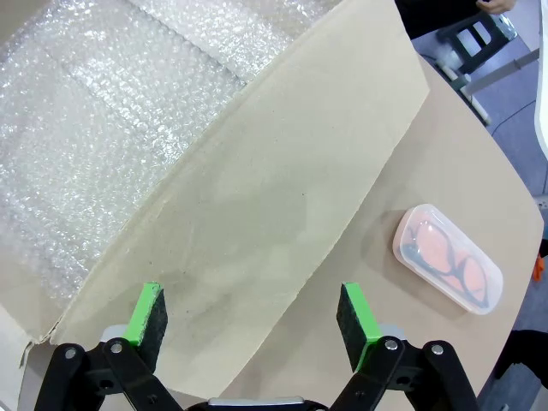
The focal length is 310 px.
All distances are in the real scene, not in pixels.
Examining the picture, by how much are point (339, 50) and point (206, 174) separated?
12.3cm

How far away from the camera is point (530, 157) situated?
1632 millimetres

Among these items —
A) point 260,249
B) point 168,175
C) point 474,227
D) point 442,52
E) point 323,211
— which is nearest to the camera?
point 168,175

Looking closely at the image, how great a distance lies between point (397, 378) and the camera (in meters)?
0.089

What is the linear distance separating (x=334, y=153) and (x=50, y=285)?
8.51 inches

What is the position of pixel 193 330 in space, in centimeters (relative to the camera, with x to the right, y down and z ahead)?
(-4.8, 7.0, 17.1)

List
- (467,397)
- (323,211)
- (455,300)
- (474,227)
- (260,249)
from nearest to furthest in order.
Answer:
(467,397) < (260,249) < (323,211) < (455,300) < (474,227)

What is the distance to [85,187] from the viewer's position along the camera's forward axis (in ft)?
0.695

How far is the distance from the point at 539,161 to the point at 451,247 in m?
2.276

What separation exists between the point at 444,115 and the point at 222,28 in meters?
0.265

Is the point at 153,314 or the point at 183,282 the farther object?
the point at 183,282

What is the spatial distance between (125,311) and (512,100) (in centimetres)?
247.3

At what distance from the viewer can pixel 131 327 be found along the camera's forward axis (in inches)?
3.91

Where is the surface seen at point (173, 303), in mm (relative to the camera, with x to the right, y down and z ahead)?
(-55, 50, 158)

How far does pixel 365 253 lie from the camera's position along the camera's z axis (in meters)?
0.272

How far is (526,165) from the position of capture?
63.39 inches

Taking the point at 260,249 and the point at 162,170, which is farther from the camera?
the point at 162,170

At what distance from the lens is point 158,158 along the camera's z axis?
229 mm

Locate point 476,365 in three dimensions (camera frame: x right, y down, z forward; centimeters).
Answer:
(25.7, 19.4, 30.1)

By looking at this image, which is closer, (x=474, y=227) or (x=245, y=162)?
(x=245, y=162)

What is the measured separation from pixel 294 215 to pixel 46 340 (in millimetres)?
164

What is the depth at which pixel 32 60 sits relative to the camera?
0.669 ft

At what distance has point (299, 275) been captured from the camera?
21.5 cm
